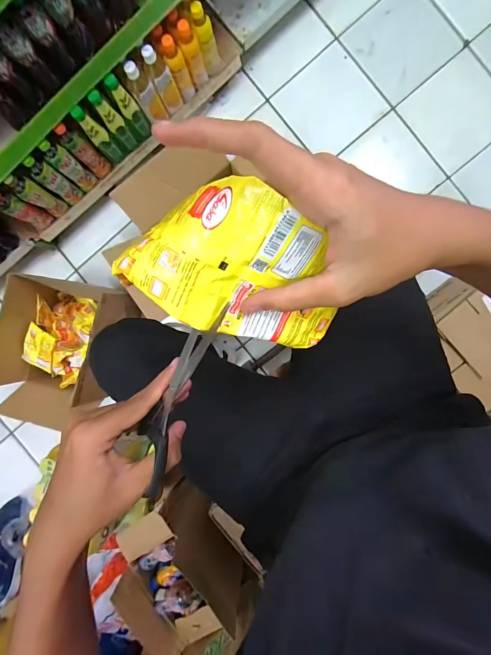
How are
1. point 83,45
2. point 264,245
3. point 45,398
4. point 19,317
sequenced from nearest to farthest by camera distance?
point 264,245
point 83,45
point 19,317
point 45,398

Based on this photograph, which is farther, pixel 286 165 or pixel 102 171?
pixel 102 171

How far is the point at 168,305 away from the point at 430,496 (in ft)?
0.82

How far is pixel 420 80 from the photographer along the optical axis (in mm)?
1041

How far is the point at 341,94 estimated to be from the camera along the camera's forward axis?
3.651 ft

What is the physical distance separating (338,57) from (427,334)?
1.11 m

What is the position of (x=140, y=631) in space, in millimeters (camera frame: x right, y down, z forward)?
(-265, 766, 764)

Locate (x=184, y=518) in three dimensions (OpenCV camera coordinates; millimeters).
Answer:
(-164, 509, 809)

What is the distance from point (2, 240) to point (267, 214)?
113.9 centimetres

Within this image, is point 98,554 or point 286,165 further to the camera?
point 98,554

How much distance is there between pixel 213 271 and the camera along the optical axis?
0.620 feet

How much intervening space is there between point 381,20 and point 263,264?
1344 millimetres

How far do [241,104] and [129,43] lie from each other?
1.389 feet

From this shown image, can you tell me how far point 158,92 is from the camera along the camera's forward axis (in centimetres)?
86.1

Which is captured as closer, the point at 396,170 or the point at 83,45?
the point at 83,45

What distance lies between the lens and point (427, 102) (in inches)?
40.10

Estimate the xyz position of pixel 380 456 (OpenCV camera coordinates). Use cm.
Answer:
(14.2, 13.6, 31.9)

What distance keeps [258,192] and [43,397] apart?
112.3 centimetres

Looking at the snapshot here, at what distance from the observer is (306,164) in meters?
0.15

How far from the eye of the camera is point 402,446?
316 millimetres

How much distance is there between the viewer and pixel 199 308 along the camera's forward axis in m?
0.20

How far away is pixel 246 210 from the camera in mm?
171

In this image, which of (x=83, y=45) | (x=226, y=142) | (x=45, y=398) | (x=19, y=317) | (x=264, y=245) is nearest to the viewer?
(x=226, y=142)
